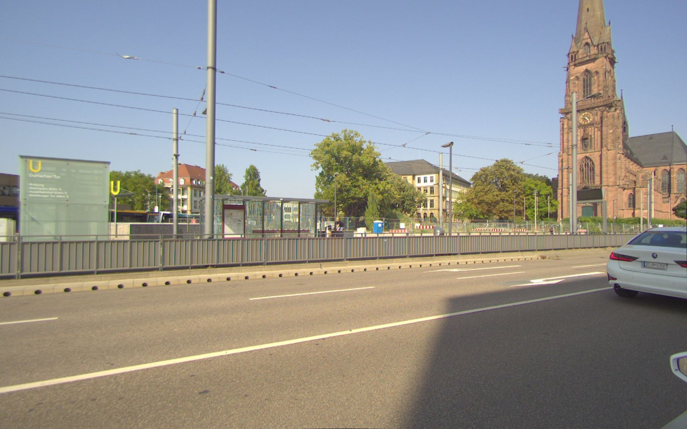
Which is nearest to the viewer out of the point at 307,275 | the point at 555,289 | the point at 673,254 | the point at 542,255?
the point at 673,254

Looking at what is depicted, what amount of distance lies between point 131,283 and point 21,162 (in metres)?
12.8

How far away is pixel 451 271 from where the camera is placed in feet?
36.5

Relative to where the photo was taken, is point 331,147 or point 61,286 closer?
point 61,286

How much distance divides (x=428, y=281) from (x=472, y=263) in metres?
5.30

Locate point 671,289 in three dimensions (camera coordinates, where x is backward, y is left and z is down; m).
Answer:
(-5.41, -5.01, 1.07)

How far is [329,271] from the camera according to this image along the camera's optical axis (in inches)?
439

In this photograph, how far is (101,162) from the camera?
17852 millimetres

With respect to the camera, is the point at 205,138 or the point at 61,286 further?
the point at 205,138

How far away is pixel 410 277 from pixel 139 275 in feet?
23.4

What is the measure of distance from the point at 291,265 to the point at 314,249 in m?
0.97

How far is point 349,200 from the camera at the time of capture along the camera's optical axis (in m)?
73.9

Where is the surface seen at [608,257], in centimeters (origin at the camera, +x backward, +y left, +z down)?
(-628, -468, 70)

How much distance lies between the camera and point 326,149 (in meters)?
74.8

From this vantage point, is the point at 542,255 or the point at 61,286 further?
the point at 542,255

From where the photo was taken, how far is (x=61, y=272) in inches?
340

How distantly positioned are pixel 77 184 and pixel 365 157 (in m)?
57.7

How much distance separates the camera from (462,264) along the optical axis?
13190 millimetres

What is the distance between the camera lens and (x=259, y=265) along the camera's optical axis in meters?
10.6

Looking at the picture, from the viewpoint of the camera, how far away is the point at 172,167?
752 inches

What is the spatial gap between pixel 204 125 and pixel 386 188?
6721cm

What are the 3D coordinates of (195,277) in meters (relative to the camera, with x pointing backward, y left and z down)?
(-9.26, 3.96, 1.53)

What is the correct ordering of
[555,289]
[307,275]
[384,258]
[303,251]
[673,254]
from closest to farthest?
[673,254] → [555,289] → [307,275] → [303,251] → [384,258]
